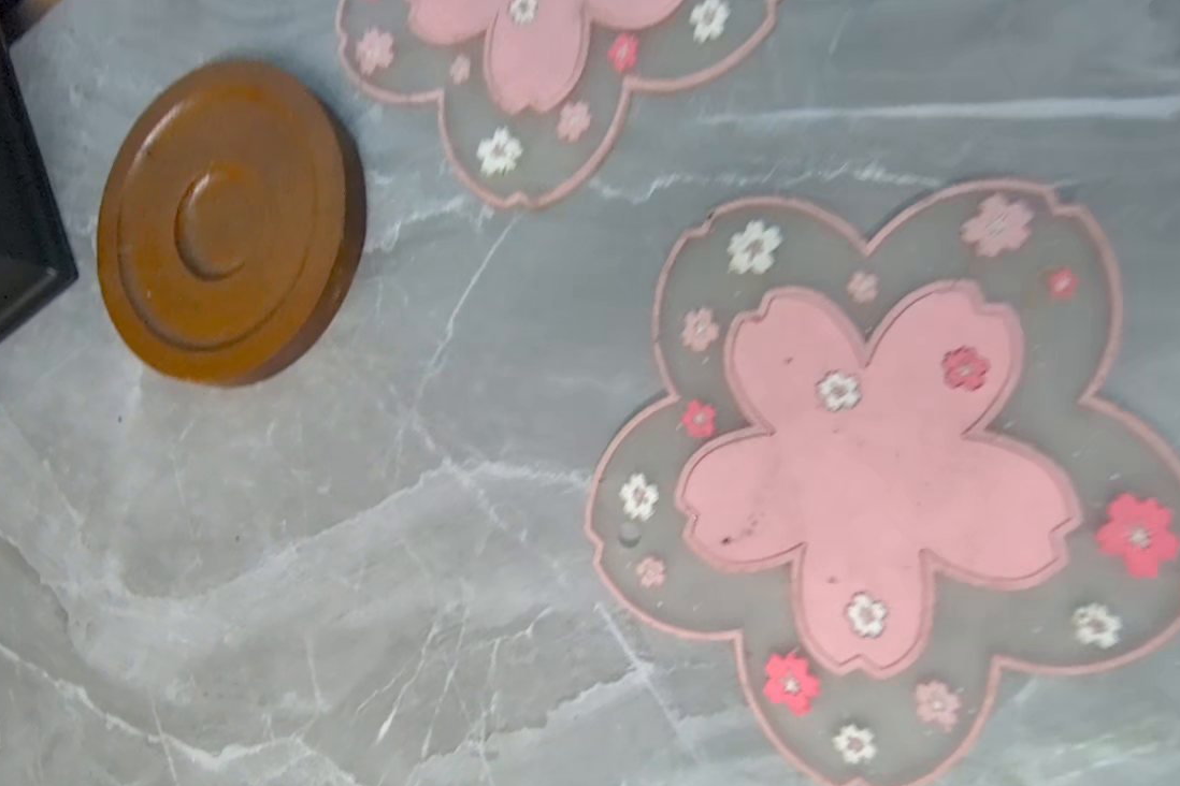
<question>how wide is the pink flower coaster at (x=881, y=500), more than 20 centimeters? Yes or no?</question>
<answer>No</answer>
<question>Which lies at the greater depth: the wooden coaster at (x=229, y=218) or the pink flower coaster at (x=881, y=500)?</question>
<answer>The wooden coaster</answer>
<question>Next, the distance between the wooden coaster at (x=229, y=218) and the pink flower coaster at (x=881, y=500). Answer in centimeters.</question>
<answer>Approximately 23.8 centimeters</answer>
